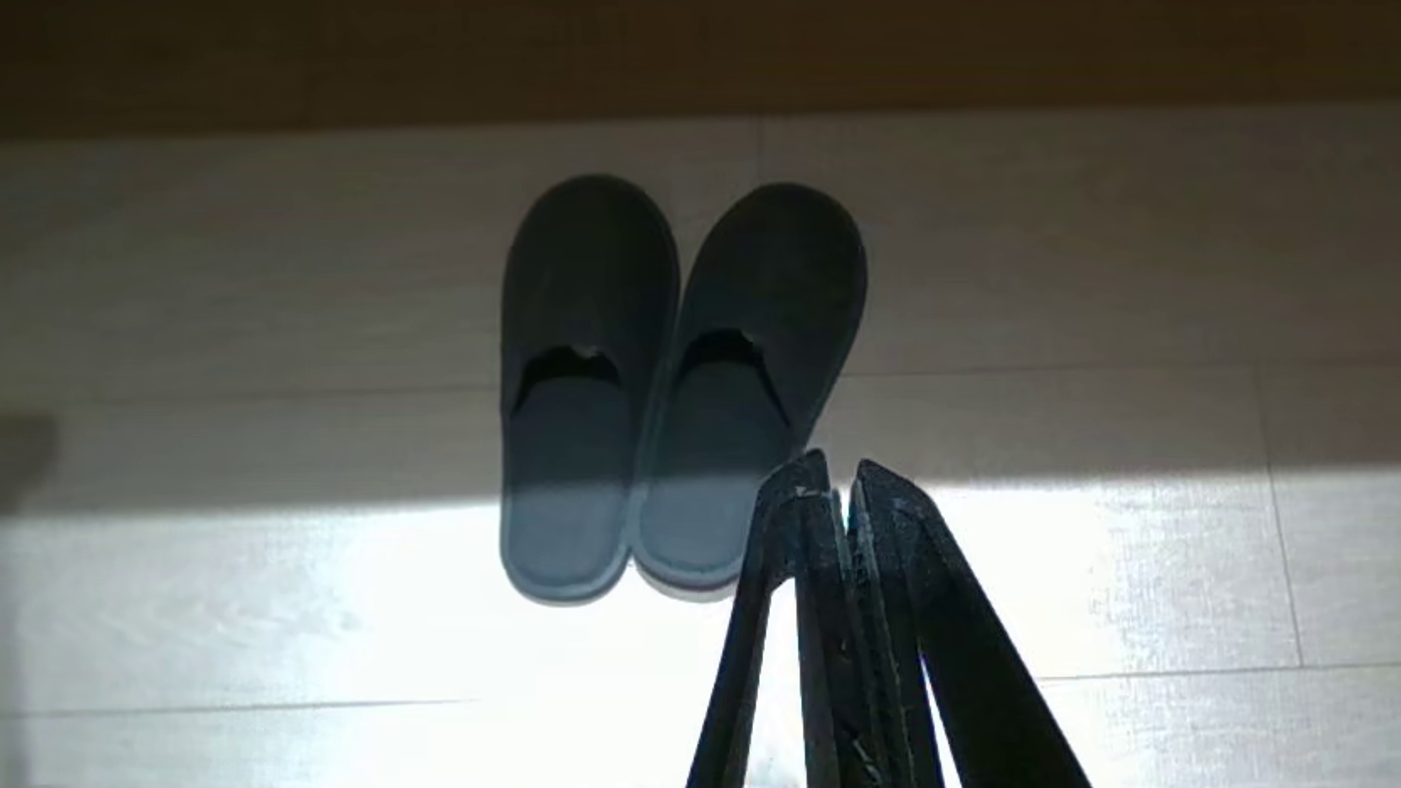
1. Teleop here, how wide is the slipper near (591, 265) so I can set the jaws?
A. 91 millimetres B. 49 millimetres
A
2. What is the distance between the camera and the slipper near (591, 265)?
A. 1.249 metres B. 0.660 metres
B
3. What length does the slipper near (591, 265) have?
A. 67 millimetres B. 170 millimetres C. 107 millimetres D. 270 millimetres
D
